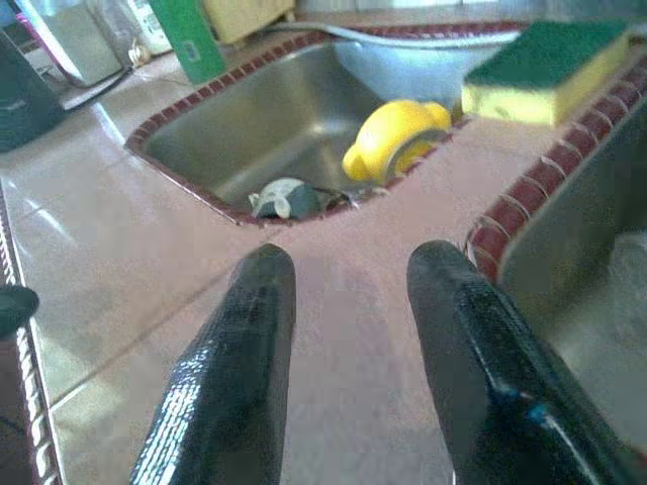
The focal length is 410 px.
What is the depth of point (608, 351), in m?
0.266
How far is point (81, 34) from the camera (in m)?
0.794
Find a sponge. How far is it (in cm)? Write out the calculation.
Position in the image: (551, 56)
Endpoints: (487, 117), (618, 19)
Apparent span = √((618 - 487)² + (117 - 19)²) = 164 px
Real span ≈ 10.3 cm
Depth = focal length · real span / apparent span = 410 · 10.3 / 164 = 25.8 cm
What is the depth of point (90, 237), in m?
0.315
